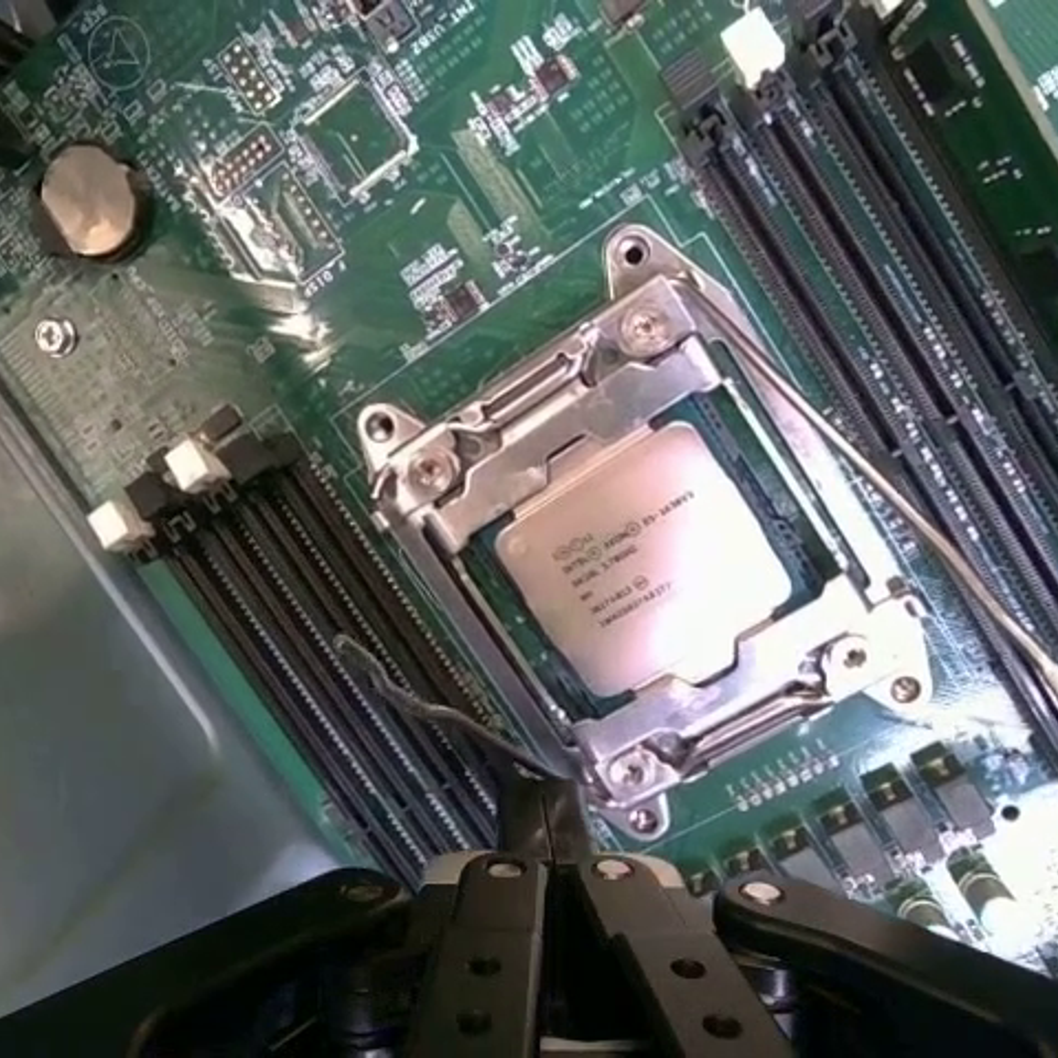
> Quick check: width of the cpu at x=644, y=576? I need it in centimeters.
It measures about 4.3 cm.
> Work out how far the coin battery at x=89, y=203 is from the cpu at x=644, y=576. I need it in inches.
The distance is about 4.9 in.
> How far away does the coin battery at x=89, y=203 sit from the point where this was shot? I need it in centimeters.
It's roughly 16.3 cm from the lens.
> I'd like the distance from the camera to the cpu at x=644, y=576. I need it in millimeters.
157 mm from the camera.
